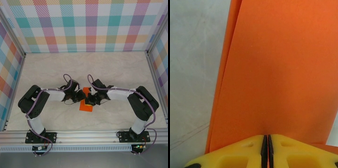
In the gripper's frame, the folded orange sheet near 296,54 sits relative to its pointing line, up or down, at 4 cm up.
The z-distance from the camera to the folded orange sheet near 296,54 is 9 cm.
